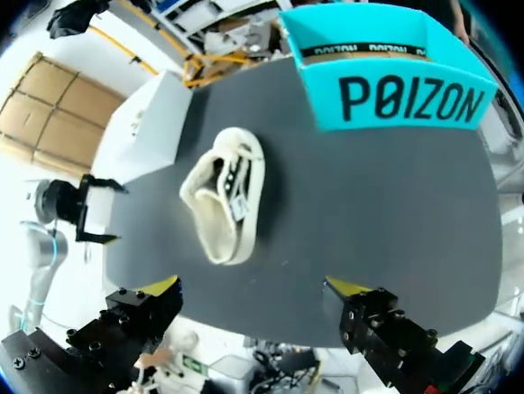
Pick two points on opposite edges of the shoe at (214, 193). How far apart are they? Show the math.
Real size ≈ 13.5 cm
Edges: (181, 189), (259, 200)
Size in pixels = √((259 - 181)² + (200 - 189)²) = 79 px
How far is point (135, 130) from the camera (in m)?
0.54
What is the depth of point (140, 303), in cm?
6.7
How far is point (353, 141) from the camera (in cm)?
28.8
